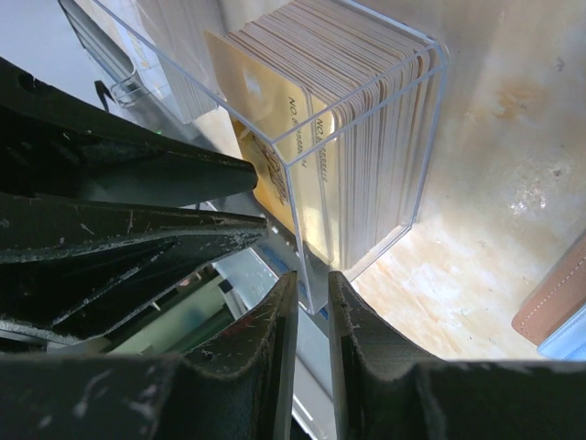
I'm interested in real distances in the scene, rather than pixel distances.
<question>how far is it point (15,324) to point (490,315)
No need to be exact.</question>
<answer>Just about 18cm.</answer>
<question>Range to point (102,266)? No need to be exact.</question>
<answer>Roughly 14cm from the viewpoint.</answer>
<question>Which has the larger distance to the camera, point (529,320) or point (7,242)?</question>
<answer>Probably point (529,320).</answer>
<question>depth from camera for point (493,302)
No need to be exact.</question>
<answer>I'd estimate 16cm.</answer>
